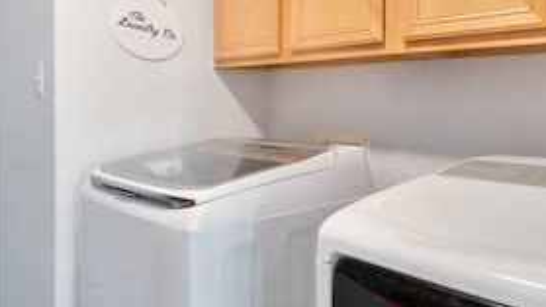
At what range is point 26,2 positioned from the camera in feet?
6.28

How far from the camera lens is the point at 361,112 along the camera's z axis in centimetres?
185

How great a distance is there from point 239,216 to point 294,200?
0.58ft

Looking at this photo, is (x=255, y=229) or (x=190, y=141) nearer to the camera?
(x=255, y=229)

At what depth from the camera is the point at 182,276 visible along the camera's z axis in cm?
121

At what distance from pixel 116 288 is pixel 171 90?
2.55 feet

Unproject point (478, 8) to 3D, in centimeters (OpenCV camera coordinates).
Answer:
(48, -34, 116)

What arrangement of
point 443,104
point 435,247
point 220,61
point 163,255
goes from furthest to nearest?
point 220,61 → point 443,104 → point 163,255 → point 435,247

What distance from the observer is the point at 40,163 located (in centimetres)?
186

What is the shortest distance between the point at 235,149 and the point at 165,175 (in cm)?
34

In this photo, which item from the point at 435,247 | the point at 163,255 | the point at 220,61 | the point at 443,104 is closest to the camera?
the point at 435,247

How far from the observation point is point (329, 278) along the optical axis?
2.98ft

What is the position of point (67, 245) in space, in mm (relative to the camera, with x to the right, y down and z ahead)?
(-693, 302, 1794)

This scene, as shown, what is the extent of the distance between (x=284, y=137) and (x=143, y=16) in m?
0.75

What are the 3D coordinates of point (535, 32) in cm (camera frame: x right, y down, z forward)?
(57, -27, 110)

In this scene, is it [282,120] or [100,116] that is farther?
[282,120]

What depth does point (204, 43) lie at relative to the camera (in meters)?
2.02

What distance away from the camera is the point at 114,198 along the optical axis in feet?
4.82

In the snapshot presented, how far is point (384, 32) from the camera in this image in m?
1.39

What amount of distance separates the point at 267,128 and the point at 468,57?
0.98 m

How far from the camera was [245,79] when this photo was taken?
7.10 ft

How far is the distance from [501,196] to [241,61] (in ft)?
3.80

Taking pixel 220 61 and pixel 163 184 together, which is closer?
pixel 163 184
